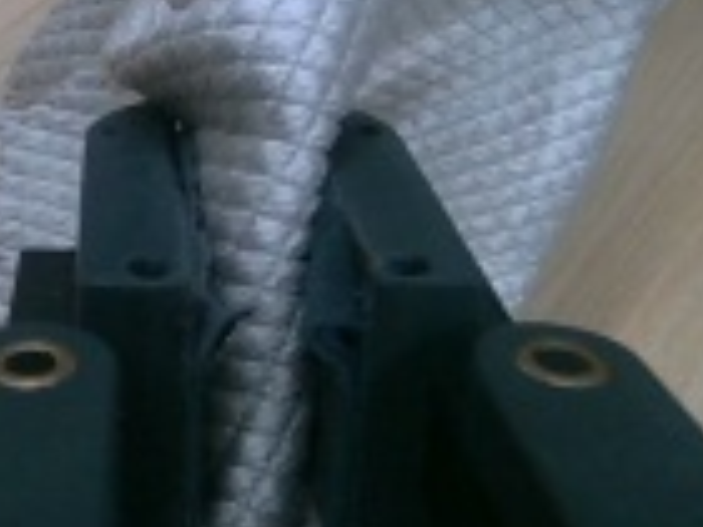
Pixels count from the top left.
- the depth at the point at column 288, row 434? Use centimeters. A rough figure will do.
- Approximately 9 cm.
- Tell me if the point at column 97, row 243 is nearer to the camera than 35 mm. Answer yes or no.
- No.
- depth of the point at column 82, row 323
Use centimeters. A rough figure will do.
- Approximately 8 cm.
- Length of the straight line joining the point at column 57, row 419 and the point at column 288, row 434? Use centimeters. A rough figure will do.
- Approximately 3 cm.
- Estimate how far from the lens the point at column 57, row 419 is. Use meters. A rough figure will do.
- Approximately 0.07 m.
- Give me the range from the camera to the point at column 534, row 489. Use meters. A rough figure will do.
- Approximately 0.07 m.
